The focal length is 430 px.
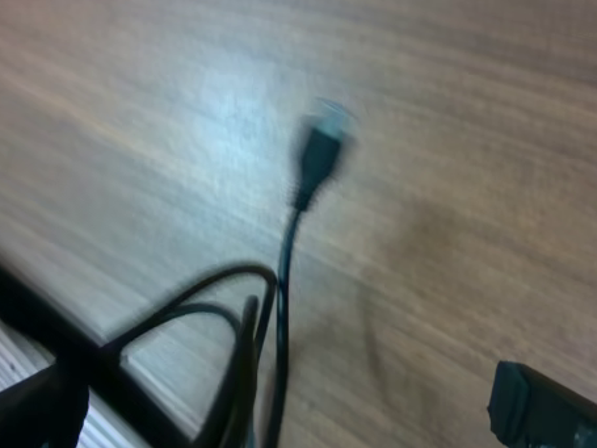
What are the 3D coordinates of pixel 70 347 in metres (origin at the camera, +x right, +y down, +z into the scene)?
(-0.164, 0.089, 0.303)

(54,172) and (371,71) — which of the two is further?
(54,172)

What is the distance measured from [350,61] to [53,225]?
25.4cm

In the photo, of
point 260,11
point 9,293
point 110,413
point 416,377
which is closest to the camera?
point 416,377

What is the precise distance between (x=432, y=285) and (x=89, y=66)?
315 mm

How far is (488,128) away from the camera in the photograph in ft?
0.805

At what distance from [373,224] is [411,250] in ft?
0.089

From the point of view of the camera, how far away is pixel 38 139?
13.76 inches

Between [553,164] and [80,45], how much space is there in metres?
0.364

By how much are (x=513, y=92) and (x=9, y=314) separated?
386 millimetres

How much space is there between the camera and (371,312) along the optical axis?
246mm

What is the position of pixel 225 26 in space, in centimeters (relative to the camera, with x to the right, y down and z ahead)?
(-5.4, -14.6, 31.4)

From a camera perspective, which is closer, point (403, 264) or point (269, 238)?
point (403, 264)

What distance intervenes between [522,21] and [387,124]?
0.320ft

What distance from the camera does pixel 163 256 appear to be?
29.4 centimetres

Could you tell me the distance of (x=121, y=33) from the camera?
13.53 inches

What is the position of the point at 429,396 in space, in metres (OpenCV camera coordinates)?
(0.071, 0.093, 0.229)

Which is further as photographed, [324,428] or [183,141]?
[183,141]

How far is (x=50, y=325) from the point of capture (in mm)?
312

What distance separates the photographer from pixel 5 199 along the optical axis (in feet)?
1.144

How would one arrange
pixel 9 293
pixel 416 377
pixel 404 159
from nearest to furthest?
pixel 416 377 < pixel 404 159 < pixel 9 293

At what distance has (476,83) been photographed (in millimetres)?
252

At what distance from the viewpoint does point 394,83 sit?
267 millimetres
